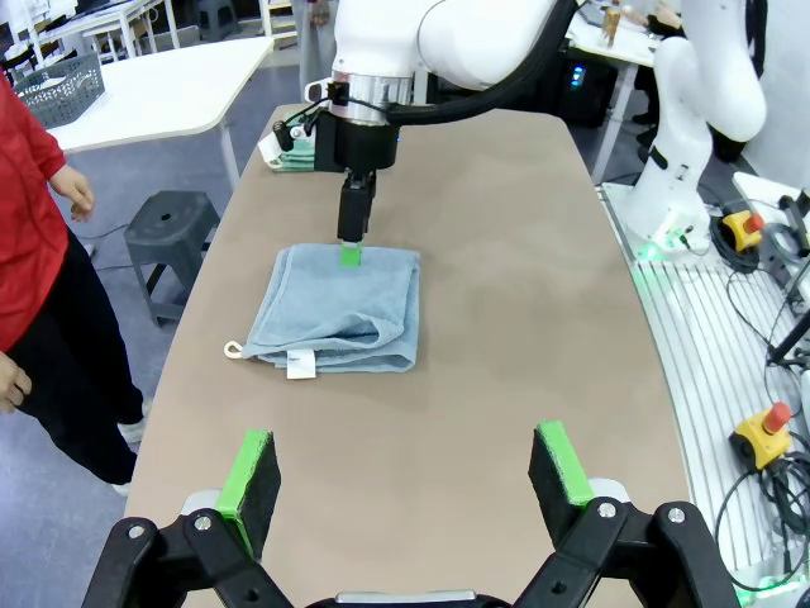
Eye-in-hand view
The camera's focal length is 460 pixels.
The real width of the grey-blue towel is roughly 19cm.
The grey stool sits 130cm from the camera.
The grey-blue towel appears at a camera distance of 55cm.
